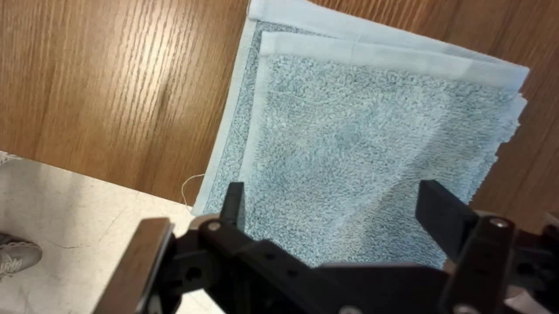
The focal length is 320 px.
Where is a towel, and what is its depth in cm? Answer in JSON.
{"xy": [381, 117], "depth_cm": 22.2}
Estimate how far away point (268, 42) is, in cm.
20.8
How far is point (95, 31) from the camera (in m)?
0.20
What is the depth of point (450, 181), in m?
0.23
